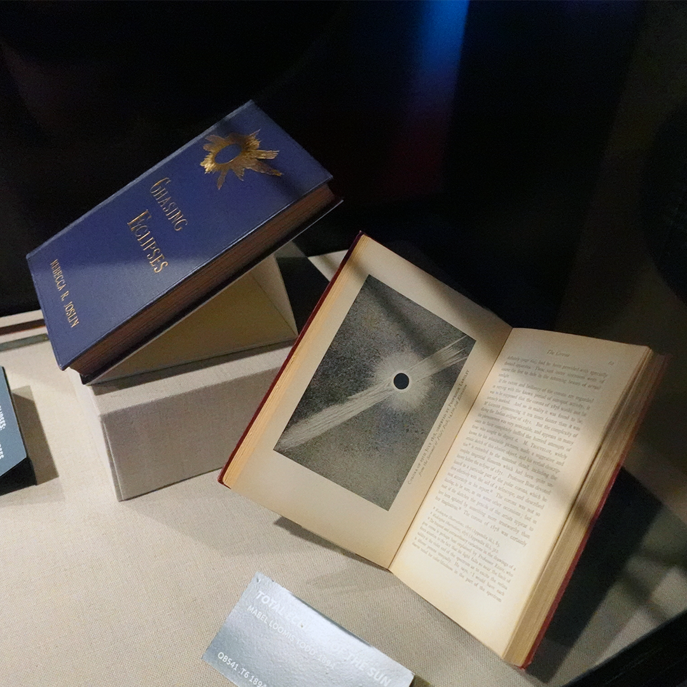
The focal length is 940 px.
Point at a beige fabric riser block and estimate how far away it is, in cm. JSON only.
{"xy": [175, 418], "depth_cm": 63.5}
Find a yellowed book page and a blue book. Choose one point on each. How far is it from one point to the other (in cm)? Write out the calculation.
Yellowed book page: pixel (364, 407), depth ≈ 60.2 cm
Blue book: pixel (175, 240), depth ≈ 59.2 cm
Gap in the image plane ≈ 16.0 cm
Depth gap = 60.2 − 59.2 = 1.0 cm
Distance = √(gap in the image plane² + depth gap²) = √(16.0² + 1.0²) = 16.0 cm
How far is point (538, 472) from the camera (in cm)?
55.3
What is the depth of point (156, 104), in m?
0.709
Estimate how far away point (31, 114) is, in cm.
68.6
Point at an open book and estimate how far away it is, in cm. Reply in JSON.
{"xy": [446, 441], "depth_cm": 60.5}
